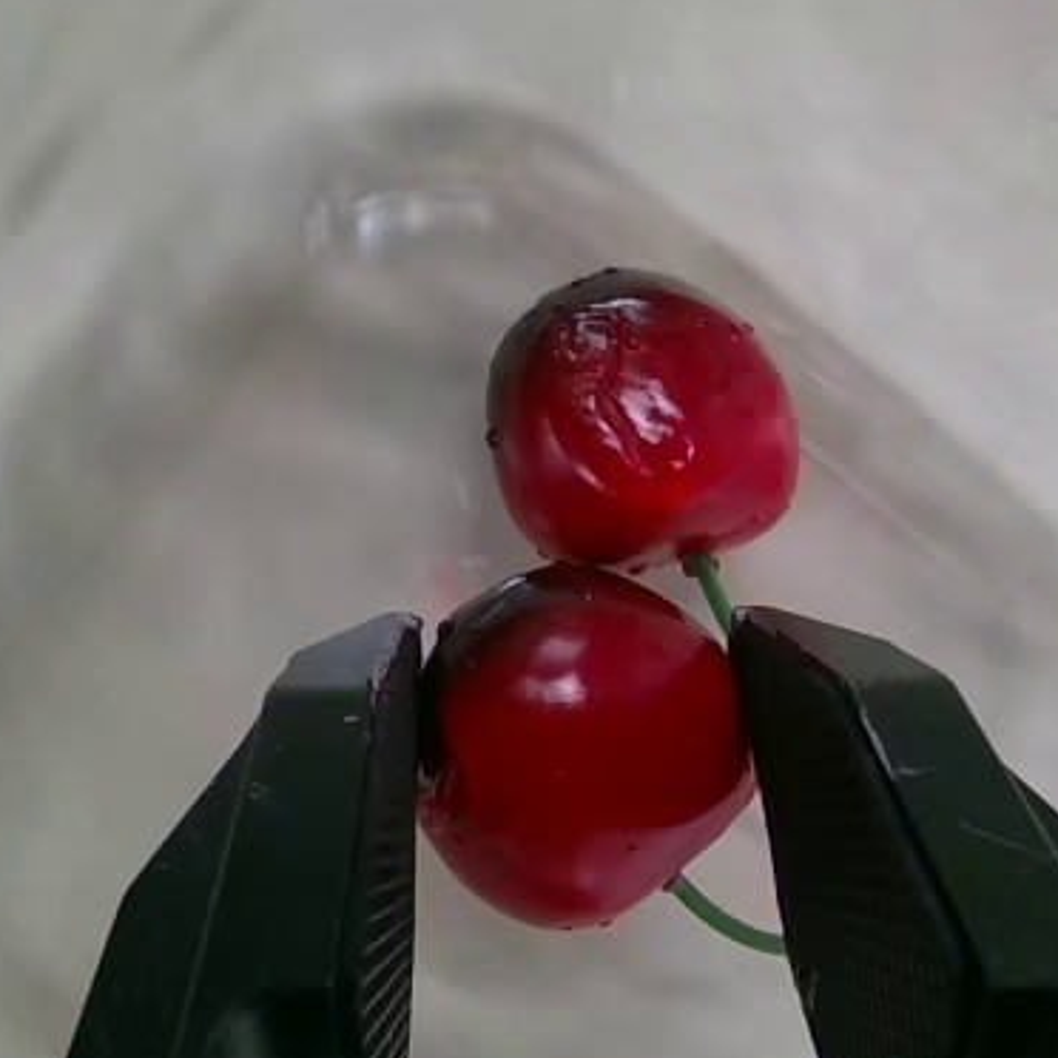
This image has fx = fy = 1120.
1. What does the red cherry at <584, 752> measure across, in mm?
I'd say 30 mm.
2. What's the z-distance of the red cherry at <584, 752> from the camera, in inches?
Close to 3.6 in.
